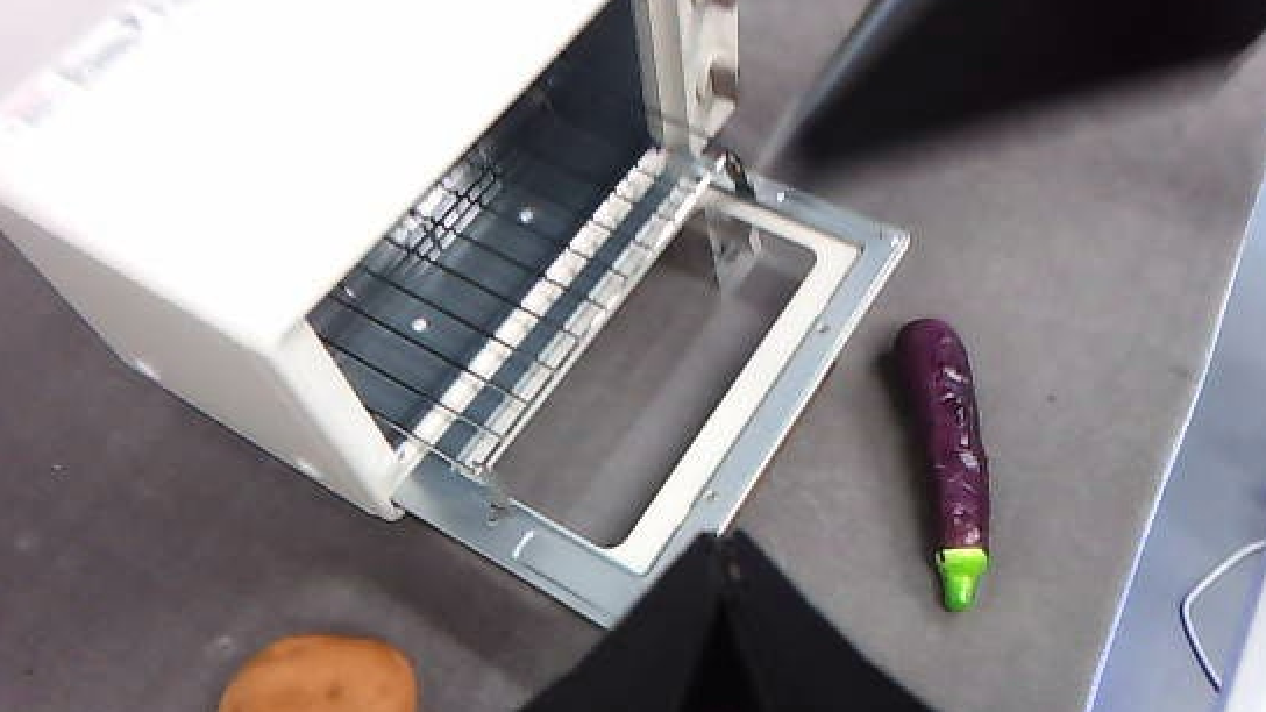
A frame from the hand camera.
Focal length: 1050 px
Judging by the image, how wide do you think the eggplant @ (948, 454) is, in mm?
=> 37 millimeters
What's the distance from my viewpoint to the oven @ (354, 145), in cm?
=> 46.8 centimeters
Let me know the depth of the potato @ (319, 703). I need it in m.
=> 0.498 meters
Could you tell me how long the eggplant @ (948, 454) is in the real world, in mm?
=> 163 millimeters
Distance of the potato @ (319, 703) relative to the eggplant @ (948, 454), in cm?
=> 33.8 centimeters
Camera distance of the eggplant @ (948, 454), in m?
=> 0.571 meters
